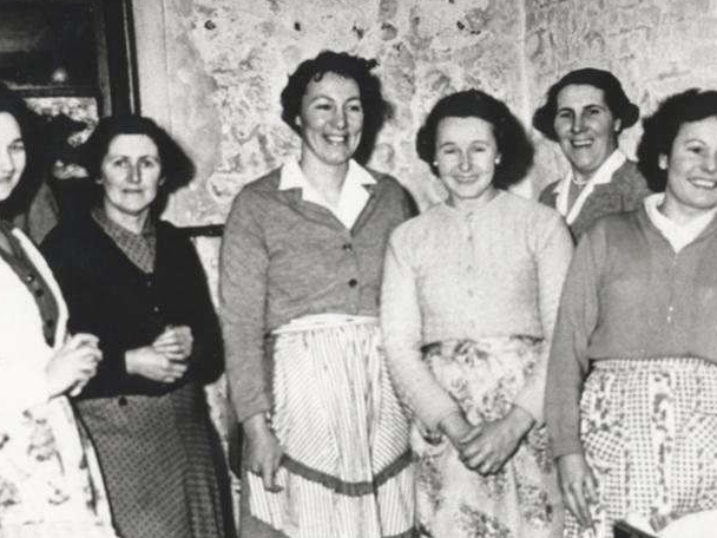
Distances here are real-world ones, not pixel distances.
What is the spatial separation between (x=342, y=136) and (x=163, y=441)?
2.77 ft

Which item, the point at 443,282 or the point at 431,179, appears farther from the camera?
the point at 431,179

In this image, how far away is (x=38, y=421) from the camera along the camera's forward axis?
6.05ft

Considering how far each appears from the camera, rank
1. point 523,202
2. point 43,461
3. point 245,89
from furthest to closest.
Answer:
point 245,89 → point 523,202 → point 43,461

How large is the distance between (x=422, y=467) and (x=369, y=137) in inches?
42.5

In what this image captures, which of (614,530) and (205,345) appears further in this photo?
(205,345)

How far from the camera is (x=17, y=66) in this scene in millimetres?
2488

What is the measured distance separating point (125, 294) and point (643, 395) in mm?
1178

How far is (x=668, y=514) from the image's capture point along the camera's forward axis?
75.4 inches

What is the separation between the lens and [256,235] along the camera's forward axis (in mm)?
2203

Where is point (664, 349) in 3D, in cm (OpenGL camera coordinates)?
(64, -17, -194)

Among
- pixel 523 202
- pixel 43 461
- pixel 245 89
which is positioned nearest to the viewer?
pixel 43 461

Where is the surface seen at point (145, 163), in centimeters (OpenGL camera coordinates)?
(-51, 25, -219)

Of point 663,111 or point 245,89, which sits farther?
point 245,89

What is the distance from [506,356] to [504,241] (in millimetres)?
263

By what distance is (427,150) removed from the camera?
7.28 ft

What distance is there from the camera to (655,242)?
198 centimetres

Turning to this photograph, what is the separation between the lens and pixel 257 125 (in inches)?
105

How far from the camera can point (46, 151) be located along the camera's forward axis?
223 centimetres

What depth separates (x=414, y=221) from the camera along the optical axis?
7.22 ft

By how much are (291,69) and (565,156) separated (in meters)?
0.82

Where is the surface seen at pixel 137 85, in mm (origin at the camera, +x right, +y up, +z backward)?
(-639, 530, -2646)

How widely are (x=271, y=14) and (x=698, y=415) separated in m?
1.58
